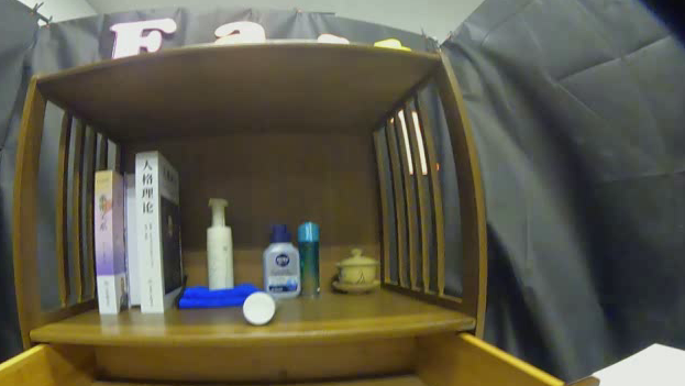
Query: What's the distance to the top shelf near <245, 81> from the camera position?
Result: 19.3 inches
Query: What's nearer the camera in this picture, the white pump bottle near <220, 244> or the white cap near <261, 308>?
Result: the white cap
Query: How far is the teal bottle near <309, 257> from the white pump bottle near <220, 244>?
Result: 6.0 inches
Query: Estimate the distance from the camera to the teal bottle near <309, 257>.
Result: 23.5 inches
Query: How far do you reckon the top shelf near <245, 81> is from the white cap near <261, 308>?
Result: 14.1 inches
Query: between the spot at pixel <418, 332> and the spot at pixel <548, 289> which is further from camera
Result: the spot at pixel <548, 289>
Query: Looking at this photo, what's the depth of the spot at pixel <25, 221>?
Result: 11.7 inches
